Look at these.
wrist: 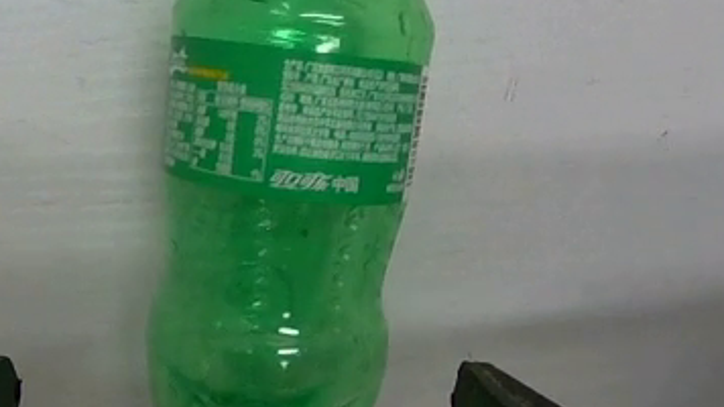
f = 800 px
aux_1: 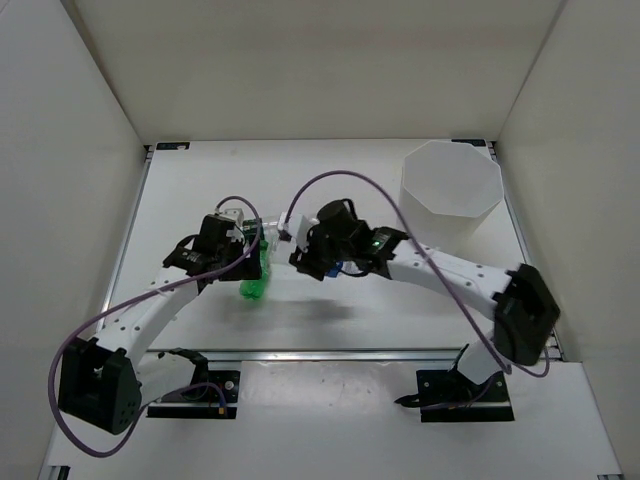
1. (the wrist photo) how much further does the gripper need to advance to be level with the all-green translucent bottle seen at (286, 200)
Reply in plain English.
4.3 cm from the fingertips.
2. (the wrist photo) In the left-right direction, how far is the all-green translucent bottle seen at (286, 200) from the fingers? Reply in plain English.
Roughly 1.1 cm to the right for the all-green translucent bottle seen at (286, 200).
